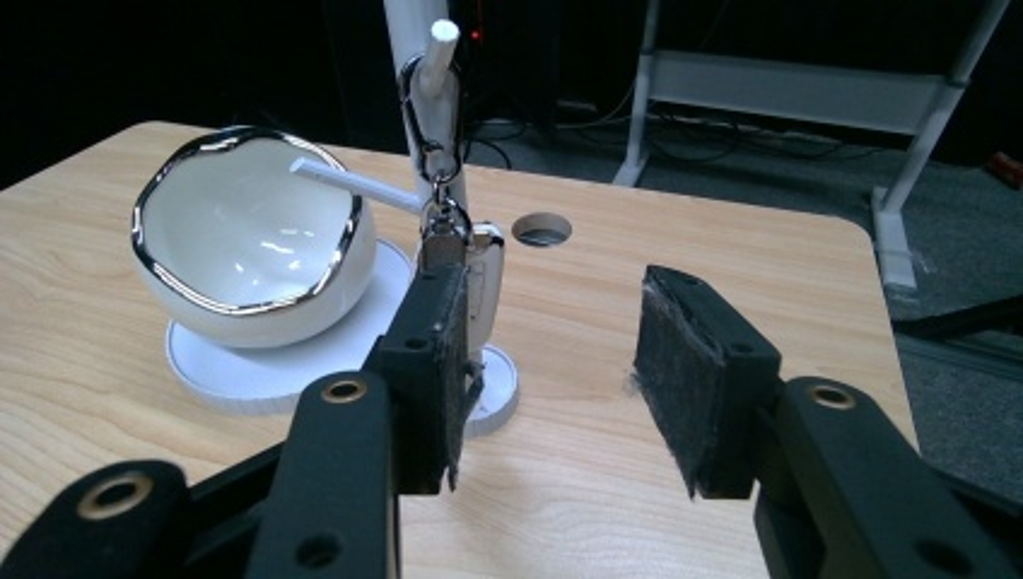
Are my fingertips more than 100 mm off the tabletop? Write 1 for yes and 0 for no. 1.
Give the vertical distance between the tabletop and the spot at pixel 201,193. 98 mm.
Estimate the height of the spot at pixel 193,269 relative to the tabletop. 65 mm.
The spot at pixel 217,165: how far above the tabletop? 115 mm.
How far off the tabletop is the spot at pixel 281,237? 49 mm.
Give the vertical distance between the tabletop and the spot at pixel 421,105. 189 mm.
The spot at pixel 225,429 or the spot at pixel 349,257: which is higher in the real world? The spot at pixel 349,257.
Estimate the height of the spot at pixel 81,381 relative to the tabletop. 0 mm.
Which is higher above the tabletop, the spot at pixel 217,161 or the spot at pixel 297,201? The spot at pixel 217,161.
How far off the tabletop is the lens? 256 mm.
